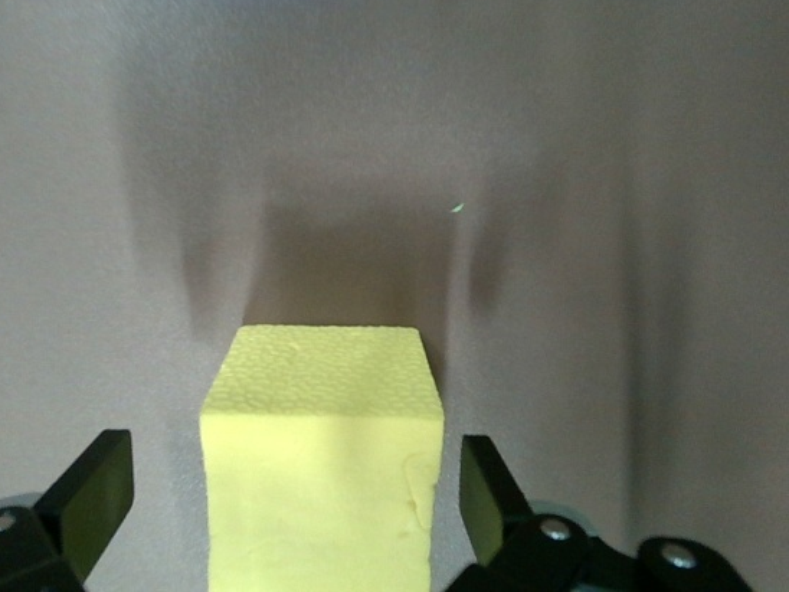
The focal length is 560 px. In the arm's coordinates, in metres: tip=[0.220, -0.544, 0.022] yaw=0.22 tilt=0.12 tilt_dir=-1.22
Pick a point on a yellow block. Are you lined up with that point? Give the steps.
Yellow block: pixel (323, 418)
Going straight down, the gripper lands at: (297, 463)
Offset right in the image ≈ 0.008 m
Offset up in the image ≈ 0.029 m
Image right, in the arm's axes = (cos(yaw), sin(yaw)) = (cos(0.22), sin(0.22)) = (0.976, 0.218)
Image up, in the arm's axes = (-sin(yaw), cos(yaw)) = (-0.218, 0.976)
Move = offset right × image right + offset up × image up = 0.008 × (0.976, 0.218) + 0.029 × (-0.218, 0.976) = (0.001, 0.030) m
Goal = tip + move = (0.220, -0.544) + (0.001, 0.030) = (0.221, -0.514) m
Distance to move = √(0.001² + 0.030²) = 0.030 m
Lined up (within 0.02 m)? 0.030 ≥ 0.02, so no
